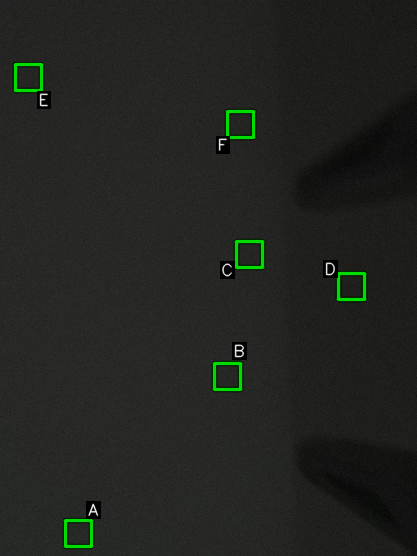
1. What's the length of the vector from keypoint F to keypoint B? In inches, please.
10.7in
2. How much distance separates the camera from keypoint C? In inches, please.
25.0in
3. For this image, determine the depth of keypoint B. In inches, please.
23.9in
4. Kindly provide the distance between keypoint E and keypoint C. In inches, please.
10.9in
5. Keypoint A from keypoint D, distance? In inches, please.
13.6in
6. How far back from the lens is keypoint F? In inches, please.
25.7in
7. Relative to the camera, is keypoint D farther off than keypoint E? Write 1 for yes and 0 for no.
0
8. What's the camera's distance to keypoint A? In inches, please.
20.8in
